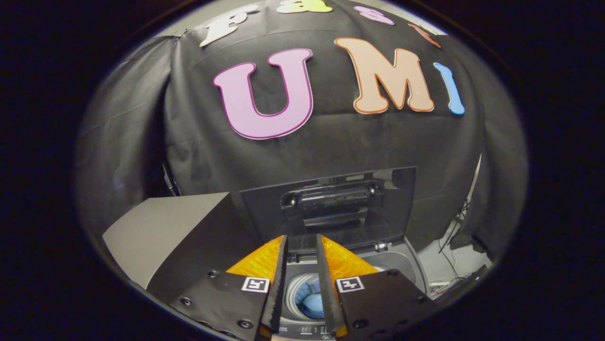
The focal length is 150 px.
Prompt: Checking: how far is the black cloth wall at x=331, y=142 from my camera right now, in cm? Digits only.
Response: 42.3

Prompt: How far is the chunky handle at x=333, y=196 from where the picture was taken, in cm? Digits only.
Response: 28.0

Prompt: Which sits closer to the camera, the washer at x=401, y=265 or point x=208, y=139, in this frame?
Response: washer at x=401, y=265

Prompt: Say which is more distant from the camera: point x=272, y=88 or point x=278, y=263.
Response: point x=272, y=88

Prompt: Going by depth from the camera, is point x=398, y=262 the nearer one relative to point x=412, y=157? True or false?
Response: True.

